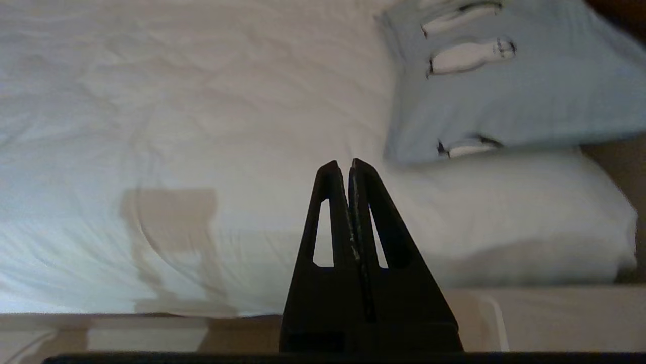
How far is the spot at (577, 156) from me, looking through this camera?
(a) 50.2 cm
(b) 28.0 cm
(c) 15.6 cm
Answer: (a) 50.2 cm
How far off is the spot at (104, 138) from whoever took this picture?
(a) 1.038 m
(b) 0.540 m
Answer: (b) 0.540 m
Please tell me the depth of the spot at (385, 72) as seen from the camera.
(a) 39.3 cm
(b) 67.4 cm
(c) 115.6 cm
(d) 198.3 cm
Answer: (b) 67.4 cm
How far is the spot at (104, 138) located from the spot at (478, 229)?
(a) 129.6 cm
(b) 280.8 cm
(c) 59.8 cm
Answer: (c) 59.8 cm
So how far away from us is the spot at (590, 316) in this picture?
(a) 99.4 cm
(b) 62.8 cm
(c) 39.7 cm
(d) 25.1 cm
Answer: (c) 39.7 cm
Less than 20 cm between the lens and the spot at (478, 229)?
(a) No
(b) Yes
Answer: (a) No
